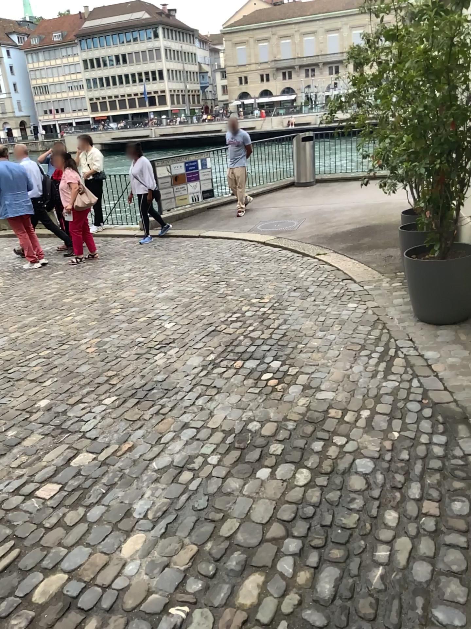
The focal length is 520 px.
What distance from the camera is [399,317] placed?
4.28 m

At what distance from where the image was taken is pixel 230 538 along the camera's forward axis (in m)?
2.12

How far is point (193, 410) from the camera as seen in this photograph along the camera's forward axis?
3115 millimetres

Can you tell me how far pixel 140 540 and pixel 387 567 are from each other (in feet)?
3.21

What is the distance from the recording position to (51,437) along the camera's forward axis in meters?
2.95

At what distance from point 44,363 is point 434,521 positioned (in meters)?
2.97

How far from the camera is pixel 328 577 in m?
1.90

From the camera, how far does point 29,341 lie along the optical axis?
4465 millimetres

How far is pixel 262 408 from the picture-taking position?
3.08 meters

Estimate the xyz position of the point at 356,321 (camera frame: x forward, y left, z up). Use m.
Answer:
(4.27, -0.99, -0.12)

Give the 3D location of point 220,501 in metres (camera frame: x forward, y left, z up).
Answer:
(2.33, 0.06, -0.87)

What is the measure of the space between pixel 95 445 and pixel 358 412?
1.47 metres

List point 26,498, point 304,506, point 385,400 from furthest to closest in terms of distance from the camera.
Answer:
point 385,400, point 26,498, point 304,506

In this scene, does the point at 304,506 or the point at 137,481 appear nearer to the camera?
the point at 304,506

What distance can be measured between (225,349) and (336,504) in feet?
6.08

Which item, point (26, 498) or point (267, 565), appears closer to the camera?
point (267, 565)

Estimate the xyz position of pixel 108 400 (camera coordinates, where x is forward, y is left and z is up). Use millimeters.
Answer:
(3320, 806, -591)

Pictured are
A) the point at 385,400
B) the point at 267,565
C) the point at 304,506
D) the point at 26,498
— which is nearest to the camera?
the point at 267,565

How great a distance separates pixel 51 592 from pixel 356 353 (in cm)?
245

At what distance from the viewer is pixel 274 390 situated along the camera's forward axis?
3279mm

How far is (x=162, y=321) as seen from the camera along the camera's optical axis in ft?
15.2

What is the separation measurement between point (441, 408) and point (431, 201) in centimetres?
169
